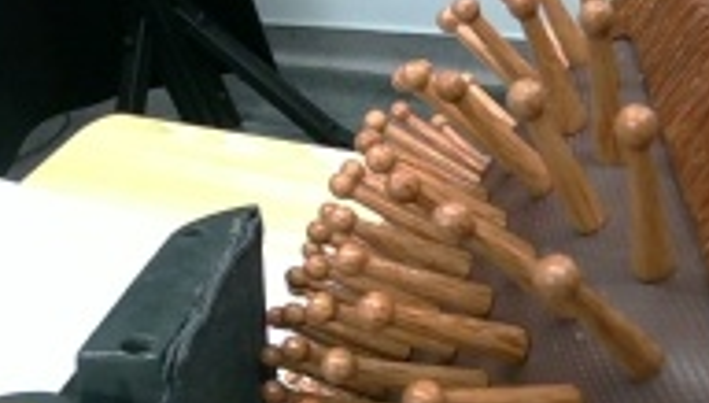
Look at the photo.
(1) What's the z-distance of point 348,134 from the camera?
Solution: 1.53 metres.
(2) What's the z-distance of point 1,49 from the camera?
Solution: 1.48 metres.
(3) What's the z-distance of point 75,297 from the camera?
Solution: 0.41 metres.
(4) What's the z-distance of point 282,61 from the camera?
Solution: 1.85 metres.
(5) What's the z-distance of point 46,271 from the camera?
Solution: 0.44 metres.
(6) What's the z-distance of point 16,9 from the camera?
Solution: 1.47 metres.
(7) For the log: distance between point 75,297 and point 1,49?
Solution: 1.21 metres.
